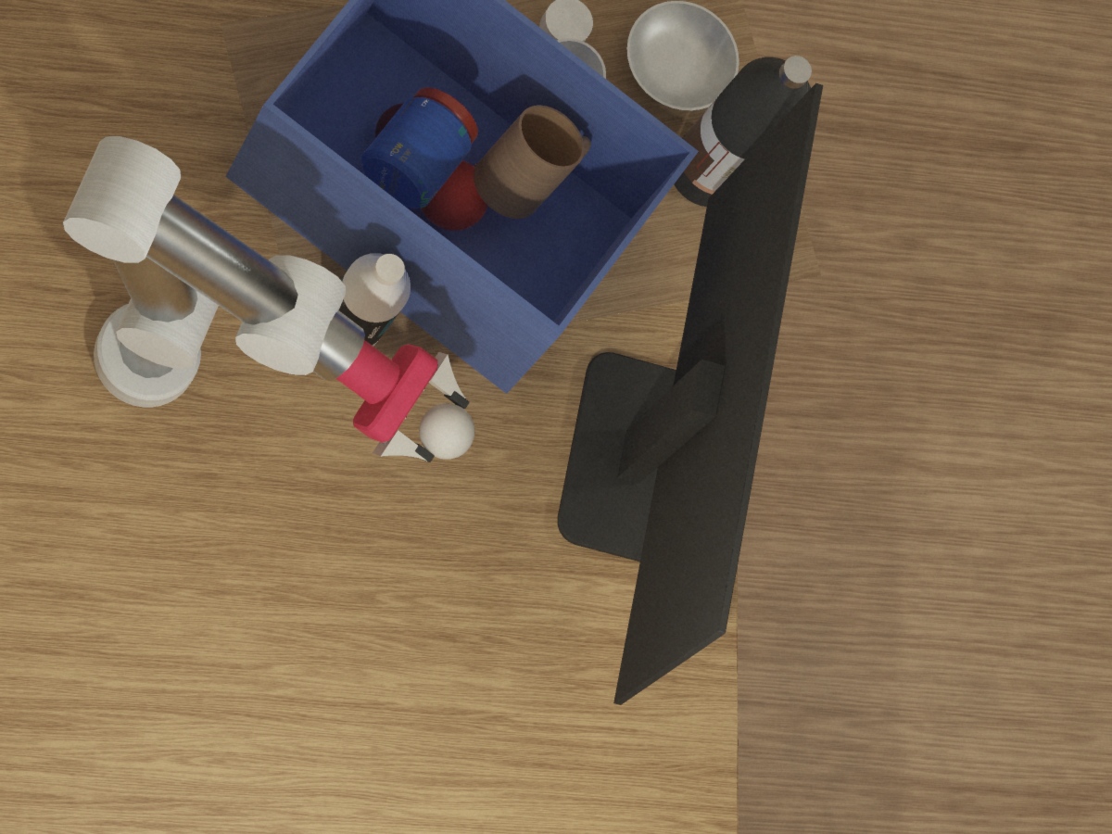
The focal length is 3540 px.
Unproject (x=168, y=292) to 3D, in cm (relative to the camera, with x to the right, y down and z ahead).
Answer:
(-37.7, -12.1, 344.5)

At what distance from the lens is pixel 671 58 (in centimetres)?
395.5

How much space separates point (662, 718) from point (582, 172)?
606 mm

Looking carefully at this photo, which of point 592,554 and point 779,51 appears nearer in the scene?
point 592,554

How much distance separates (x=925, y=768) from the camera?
14.848 ft

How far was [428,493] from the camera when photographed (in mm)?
3747

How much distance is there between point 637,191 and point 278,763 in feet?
2.409

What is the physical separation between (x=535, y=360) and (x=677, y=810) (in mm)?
498

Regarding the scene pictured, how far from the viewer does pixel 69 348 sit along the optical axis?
3.686 metres

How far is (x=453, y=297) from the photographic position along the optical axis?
144.92 inches

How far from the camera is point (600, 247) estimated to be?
387.2 cm

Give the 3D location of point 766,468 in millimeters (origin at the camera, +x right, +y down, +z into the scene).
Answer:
(273, 67, 4580)

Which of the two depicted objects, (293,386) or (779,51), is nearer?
(293,386)

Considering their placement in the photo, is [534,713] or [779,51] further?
[779,51]

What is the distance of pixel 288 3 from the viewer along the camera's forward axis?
3856 mm

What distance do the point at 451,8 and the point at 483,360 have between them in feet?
1.226

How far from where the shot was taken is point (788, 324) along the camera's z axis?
15.231 ft

